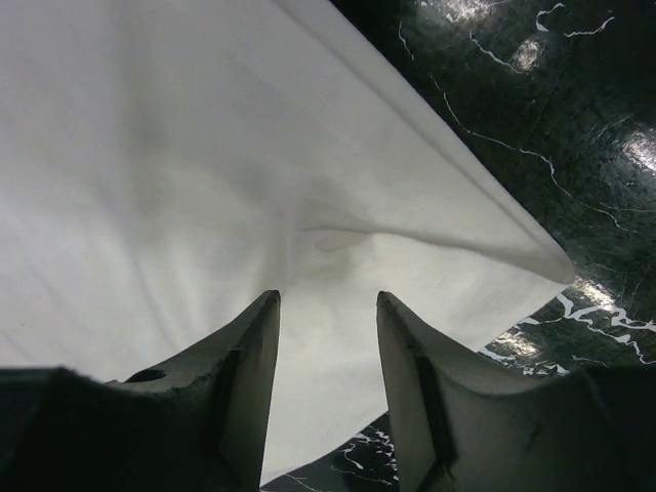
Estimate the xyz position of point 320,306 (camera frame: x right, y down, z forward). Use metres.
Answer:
(-0.006, 0.029, 0.207)

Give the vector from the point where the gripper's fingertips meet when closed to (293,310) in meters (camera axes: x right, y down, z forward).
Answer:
(-0.018, 0.012, 0.060)

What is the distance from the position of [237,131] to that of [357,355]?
14.4 centimetres

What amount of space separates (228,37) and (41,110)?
0.076m

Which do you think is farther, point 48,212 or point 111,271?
point 111,271

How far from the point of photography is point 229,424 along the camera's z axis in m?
0.079

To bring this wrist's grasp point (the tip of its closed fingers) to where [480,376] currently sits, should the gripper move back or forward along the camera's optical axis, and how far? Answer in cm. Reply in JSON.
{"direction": "back", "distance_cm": 7.6}

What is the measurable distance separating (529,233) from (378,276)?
69mm

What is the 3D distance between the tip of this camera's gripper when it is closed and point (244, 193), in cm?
5.7

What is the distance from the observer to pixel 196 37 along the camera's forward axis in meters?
0.127

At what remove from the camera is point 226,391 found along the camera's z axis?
7.7cm

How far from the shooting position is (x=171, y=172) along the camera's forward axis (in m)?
0.159

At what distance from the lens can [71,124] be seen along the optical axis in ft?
0.480

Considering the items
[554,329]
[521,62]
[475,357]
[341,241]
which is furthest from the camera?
[554,329]

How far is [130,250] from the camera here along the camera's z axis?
0.186m

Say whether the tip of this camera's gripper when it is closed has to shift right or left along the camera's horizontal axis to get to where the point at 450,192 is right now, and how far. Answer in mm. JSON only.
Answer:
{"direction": "right", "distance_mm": 49}

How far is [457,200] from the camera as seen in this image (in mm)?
163

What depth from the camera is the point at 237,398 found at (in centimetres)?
8.5

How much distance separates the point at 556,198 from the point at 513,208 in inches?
0.68

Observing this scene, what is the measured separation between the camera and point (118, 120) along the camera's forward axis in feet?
0.476

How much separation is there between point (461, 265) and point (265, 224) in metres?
0.091

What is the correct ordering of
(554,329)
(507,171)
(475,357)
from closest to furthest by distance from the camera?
(475,357) < (507,171) < (554,329)

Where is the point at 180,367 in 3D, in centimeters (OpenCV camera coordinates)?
(-3.1, 2.4, 8.1)

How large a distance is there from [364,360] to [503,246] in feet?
0.344

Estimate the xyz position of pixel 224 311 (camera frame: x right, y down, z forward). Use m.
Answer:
(-0.056, 0.032, 0.210)

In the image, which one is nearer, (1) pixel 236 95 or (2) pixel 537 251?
(1) pixel 236 95

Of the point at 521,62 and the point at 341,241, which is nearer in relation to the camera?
the point at 521,62
